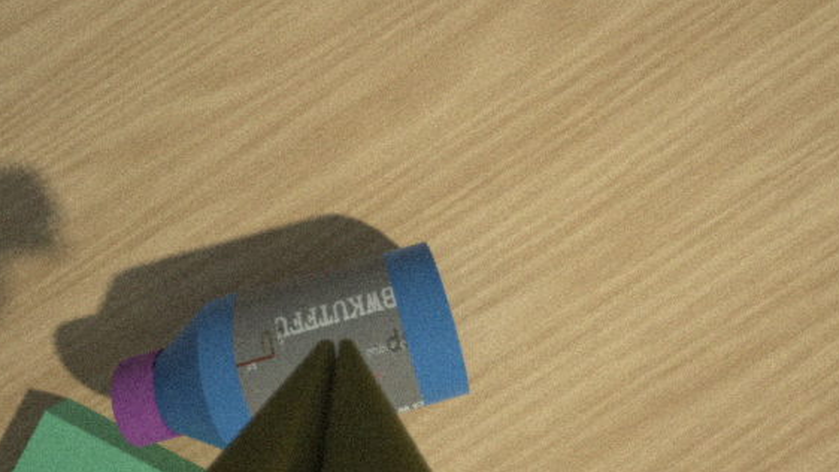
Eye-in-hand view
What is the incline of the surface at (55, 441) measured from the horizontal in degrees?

0

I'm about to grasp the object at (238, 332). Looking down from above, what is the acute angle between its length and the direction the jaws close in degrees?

14

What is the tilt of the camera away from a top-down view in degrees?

4

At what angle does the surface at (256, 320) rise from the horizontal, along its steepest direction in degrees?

42

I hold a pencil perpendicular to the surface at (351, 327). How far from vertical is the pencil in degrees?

19

